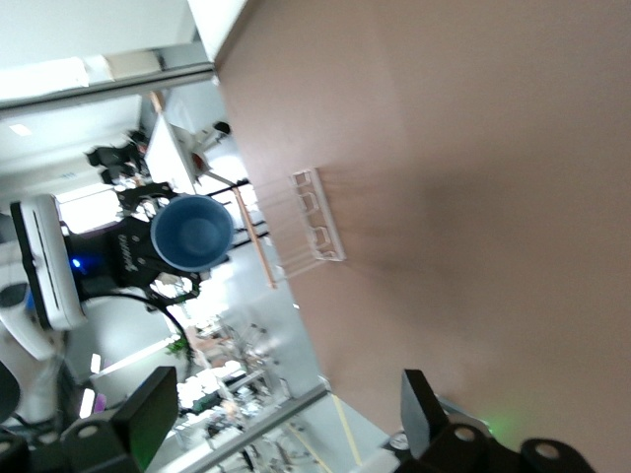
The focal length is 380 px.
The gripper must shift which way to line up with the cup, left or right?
left
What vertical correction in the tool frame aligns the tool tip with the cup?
up by 1.6 inches
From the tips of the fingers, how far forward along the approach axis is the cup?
8.1 inches
